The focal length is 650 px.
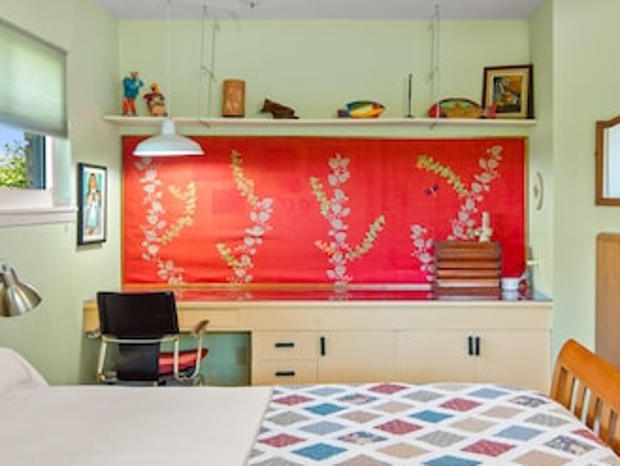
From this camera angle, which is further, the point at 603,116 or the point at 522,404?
the point at 603,116

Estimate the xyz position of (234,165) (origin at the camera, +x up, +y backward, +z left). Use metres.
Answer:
(0.42, -3.97, 0.44)

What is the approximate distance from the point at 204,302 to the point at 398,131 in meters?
1.51

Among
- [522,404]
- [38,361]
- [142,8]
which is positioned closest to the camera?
[522,404]

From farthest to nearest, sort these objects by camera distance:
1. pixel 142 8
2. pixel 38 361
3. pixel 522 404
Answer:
pixel 142 8 → pixel 38 361 → pixel 522 404

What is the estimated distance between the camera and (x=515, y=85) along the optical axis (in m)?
3.68

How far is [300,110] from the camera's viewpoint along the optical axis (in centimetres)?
393

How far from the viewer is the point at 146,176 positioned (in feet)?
13.2

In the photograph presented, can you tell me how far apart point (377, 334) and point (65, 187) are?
5.80 ft

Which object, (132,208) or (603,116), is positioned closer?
(603,116)

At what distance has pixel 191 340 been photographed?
149 inches

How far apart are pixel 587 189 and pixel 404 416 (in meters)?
2.01

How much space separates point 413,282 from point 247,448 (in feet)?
7.93

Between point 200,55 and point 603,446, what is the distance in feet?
10.5

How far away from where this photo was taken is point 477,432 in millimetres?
1700

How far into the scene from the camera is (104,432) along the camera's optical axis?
1.72m

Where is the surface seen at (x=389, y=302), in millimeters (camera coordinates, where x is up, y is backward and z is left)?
(-366, -3407, -428)

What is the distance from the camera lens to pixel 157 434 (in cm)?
170

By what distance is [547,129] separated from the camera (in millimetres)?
3378

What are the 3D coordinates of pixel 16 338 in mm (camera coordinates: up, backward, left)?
(-448, -2964, 1249)

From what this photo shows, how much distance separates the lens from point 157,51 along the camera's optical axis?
3995 mm

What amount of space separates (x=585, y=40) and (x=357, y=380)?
85.1 inches

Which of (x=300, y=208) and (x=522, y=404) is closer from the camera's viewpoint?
(x=522, y=404)
